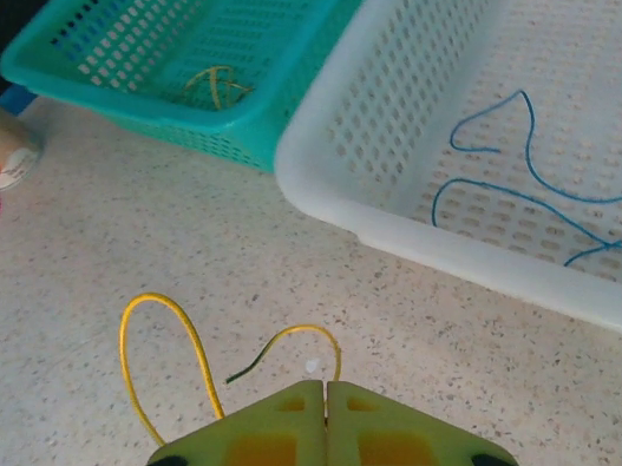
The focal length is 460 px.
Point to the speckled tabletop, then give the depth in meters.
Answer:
(83,419), 0.312 meters

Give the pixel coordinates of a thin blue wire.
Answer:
(530, 142)

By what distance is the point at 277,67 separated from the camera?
0.26 m

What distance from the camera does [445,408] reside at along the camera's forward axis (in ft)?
0.82

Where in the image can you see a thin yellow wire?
(156, 297)

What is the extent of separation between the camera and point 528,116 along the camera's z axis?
1.020ft

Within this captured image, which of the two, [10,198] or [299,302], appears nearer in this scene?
[299,302]

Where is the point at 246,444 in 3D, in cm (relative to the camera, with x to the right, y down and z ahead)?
(-1.0, 3.3, 7.2)

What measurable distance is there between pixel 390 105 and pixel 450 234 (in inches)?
4.92

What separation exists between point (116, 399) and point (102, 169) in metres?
0.22

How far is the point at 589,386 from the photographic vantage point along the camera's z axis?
0.23 metres

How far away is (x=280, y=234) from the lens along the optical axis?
0.34 meters

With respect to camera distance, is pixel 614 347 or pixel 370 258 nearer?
pixel 614 347

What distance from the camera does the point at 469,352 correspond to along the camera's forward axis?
258 millimetres

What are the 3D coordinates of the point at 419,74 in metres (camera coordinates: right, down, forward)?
(0.071, -0.104, 0.302)

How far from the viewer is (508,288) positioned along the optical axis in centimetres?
16.7

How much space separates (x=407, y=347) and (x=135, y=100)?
0.22 meters

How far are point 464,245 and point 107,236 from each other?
308 millimetres

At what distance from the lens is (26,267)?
15.70 inches

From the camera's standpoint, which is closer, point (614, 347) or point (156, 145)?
point (614, 347)

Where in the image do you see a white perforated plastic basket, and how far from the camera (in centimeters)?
(344,78), 25.0 centimeters
